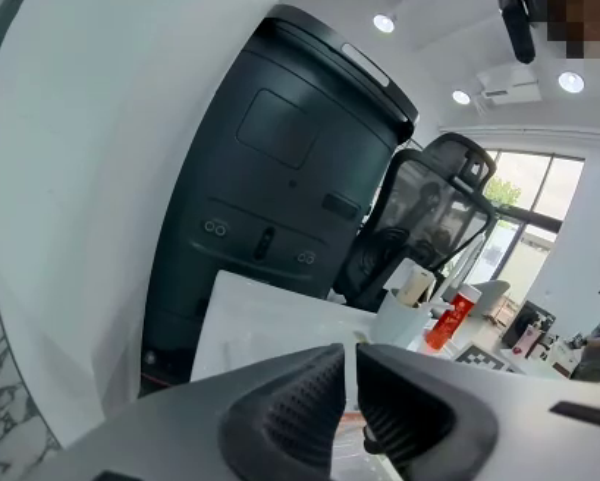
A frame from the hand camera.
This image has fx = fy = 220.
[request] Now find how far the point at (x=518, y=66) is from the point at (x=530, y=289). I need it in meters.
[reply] 4.514m.
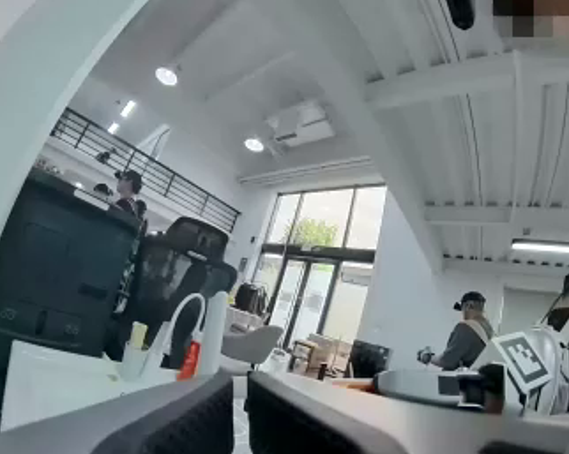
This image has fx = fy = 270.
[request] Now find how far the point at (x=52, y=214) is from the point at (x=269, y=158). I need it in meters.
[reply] 6.923m.
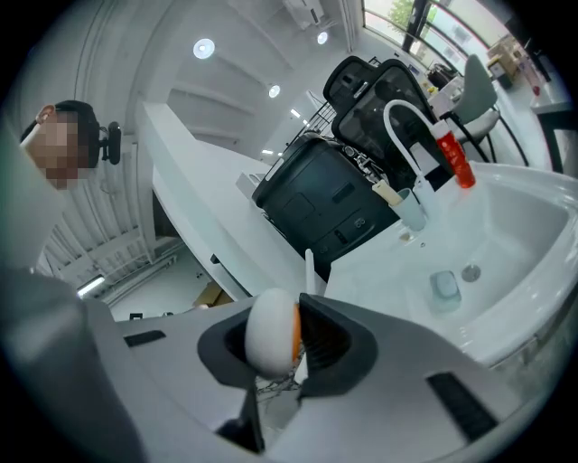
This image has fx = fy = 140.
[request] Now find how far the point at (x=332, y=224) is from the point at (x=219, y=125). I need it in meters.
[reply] 5.370m.
